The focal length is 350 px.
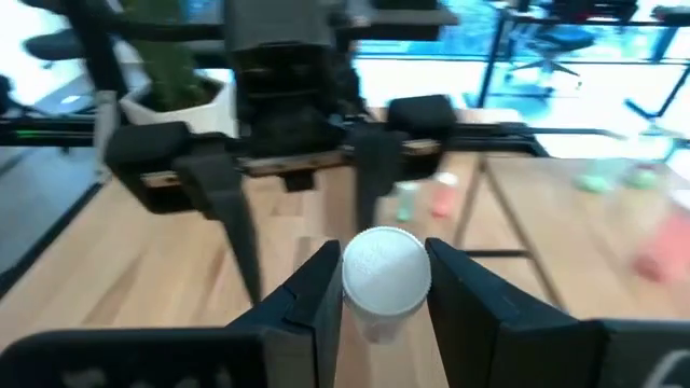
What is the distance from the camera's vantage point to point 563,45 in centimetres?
306.7

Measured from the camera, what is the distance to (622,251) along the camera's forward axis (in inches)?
10.43

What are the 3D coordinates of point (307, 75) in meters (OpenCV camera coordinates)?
(-0.024, -0.063, 0.187)

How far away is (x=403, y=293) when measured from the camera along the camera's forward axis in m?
0.090

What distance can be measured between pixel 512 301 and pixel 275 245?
415mm

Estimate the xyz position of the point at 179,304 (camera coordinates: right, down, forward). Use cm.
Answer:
(-19.1, 12.1, 38.2)

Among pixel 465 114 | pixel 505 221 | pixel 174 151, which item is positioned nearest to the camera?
pixel 174 151

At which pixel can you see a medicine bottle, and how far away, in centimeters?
[385, 273], 9.3 centimeters

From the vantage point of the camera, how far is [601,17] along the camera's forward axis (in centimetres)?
199.0

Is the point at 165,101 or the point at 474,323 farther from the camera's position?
the point at 165,101

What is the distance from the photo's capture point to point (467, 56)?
3.532 m

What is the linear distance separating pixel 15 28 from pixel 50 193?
2.553 metres

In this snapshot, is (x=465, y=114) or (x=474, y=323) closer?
(x=474, y=323)

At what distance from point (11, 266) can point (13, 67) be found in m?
2.701

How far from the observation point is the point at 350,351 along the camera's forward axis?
347 millimetres

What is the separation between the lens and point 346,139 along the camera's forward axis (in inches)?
7.95

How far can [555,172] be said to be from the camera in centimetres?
34.5

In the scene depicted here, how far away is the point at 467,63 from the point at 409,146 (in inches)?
150.93
